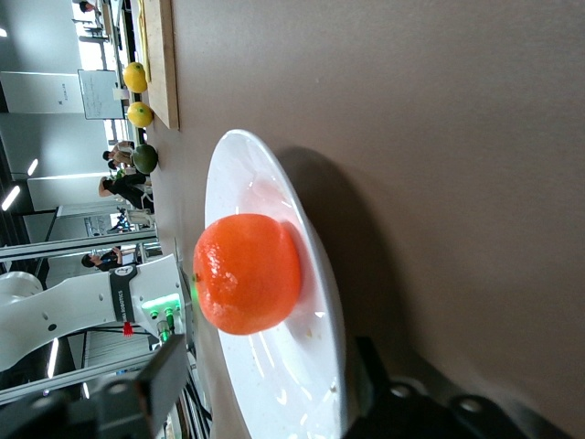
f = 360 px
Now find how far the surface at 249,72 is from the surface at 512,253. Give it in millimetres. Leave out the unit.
225
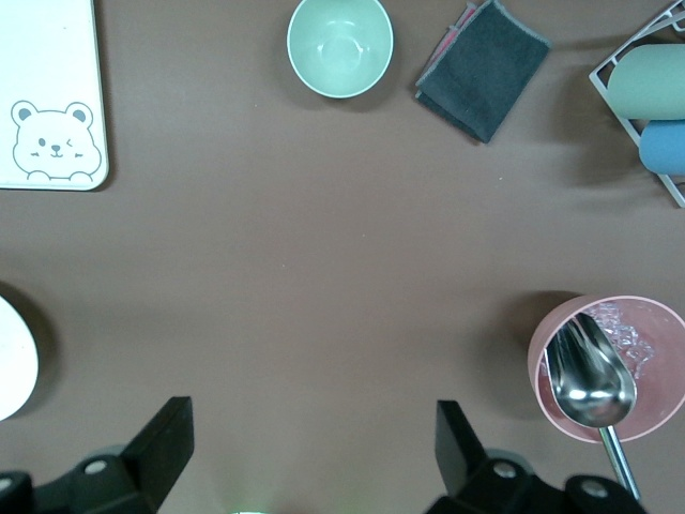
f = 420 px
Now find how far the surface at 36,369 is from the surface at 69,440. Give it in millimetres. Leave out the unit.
138
